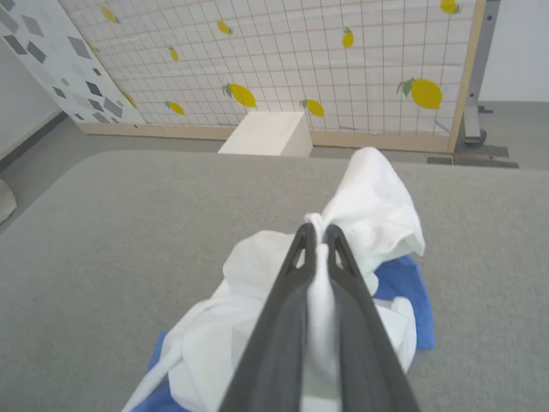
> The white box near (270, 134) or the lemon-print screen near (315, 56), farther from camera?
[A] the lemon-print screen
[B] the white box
B
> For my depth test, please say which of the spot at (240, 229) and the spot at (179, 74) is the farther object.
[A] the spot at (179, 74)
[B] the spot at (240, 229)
A
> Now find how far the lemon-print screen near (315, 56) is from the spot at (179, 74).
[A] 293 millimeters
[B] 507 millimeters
B
